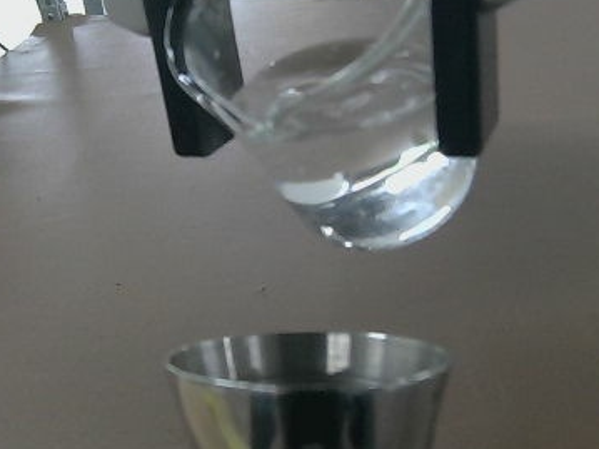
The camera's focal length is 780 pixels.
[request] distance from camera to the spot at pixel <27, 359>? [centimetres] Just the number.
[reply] 42.6
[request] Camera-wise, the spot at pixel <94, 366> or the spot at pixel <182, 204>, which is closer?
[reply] spot at pixel <94, 366>
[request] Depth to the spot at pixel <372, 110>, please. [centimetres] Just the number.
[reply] 17.5
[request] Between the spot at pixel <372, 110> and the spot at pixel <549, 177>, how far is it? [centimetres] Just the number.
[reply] 41.4
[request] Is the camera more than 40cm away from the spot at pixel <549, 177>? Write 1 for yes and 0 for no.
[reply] 1
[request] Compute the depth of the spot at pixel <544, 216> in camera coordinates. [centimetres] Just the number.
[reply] 51.1
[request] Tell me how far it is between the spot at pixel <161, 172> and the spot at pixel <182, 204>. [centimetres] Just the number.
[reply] 7.0
